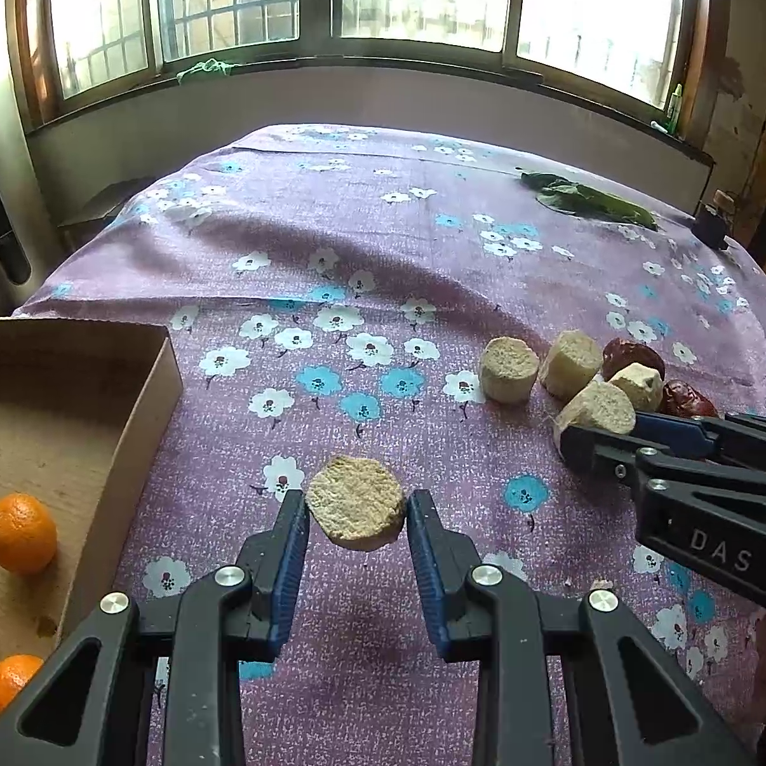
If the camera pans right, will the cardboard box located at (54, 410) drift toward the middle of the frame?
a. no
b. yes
a.
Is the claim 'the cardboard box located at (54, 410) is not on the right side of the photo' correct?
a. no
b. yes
b.
